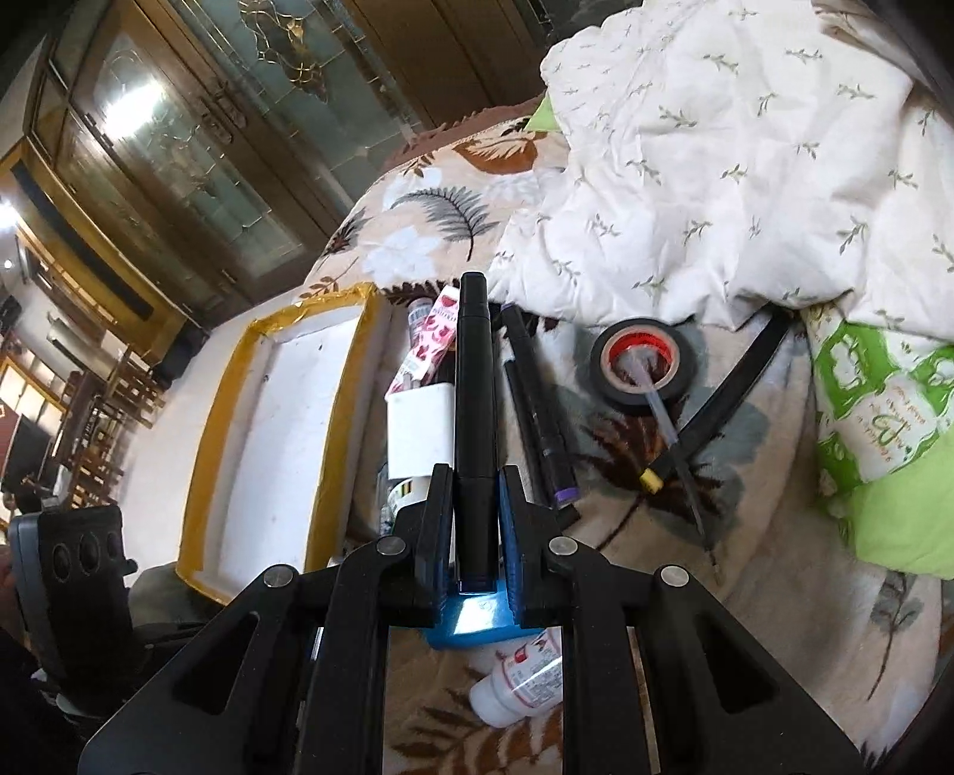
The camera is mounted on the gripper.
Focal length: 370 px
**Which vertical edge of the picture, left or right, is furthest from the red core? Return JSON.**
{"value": "left"}

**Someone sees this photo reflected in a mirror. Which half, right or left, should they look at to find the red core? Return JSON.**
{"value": "left"}

